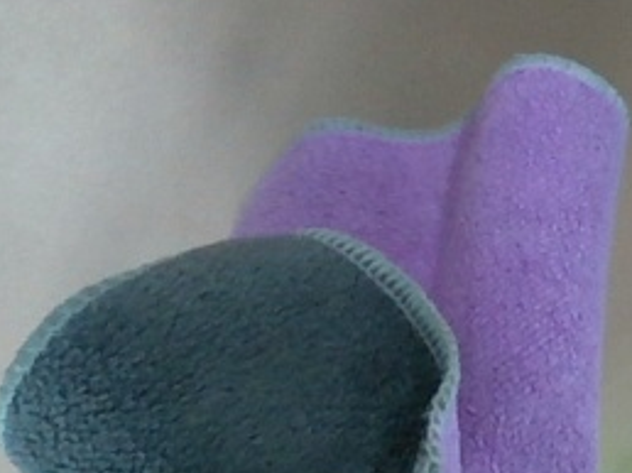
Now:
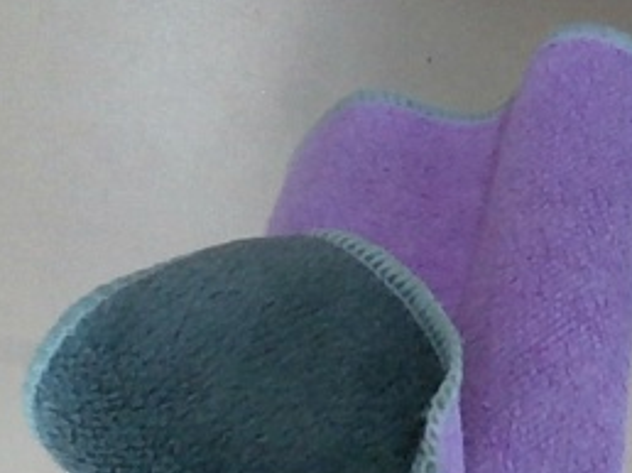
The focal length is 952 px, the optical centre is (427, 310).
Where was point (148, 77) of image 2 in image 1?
[22, 178]
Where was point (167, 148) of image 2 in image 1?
[31, 238]
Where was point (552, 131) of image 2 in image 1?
moved
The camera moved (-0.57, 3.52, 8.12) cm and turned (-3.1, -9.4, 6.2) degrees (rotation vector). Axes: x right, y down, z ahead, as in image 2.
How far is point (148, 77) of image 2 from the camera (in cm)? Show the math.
Match in image 1: (22, 178)
Lens distortion: small
Corrected for the turn = (22, 178) rotated by (3.1, 9.4, -6.2) degrees = (180, 168)
Disparity in y = 168 - 77 = 91 px
Pixels from centre = 168 - 310 = -142 px
Depth = (focal length · move down - pixels from centre · move ahead) / disparity = (952 · 3.52 - (-142) · 8.12) / 91 = (3351.04 - (-1153.04)) / 91 = 4504.08 / 91 = 49.5 cm
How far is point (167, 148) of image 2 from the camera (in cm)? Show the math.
Match in image 1: (31, 238)
Lens distortion: small
Corrected for the turn = (31, 238) rotated by (3.1, 9.4, -6.2) degrees = (195, 224)
Disparity in y = 224 - 148 = 76 px
Pixels from centre = 224 - 310 = -86 px
Depth = (focal length · move down - pixels from centre · move ahead) / disparity = (952 · 3.52 - (-86) · 8.12) / 76 = (3351.04 - (-698.32)) / 76 = 4049.36 / 76 = 53.3 cm
